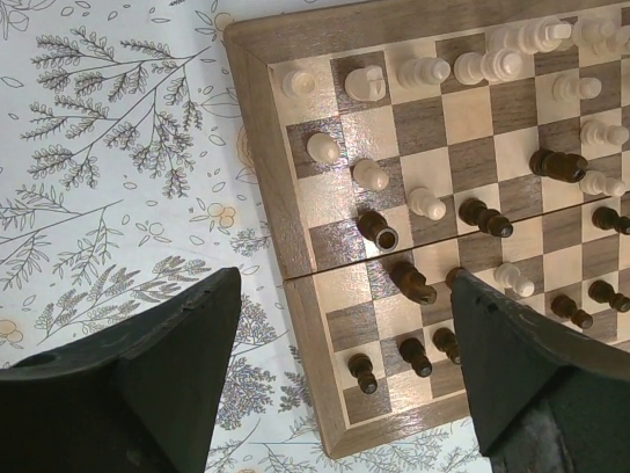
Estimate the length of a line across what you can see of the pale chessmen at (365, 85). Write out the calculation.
Physical size ≈ 1.6 cm
Endpoints: (361, 69), (369, 101)
Size in pixels = √((369 − 361)² + (101 − 69)²) = 33 px
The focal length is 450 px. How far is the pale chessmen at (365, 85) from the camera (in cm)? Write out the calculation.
Depth = focal length × physical size / size in pixels = 450 × 1.6 / 33 = 21.8 cm
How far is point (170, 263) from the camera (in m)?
0.279
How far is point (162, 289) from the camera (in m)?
0.282
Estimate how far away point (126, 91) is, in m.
0.248
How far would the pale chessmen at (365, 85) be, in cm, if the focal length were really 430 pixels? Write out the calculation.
Depth = focal length × physical size / size in pixels = 430 × 1.6 / 33 = 20.8 cm
